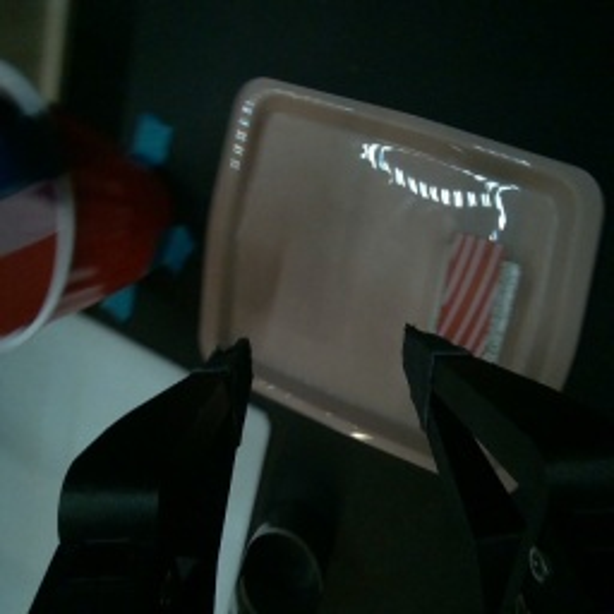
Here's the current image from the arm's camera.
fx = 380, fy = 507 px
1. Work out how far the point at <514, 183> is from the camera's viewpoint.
9.2 in
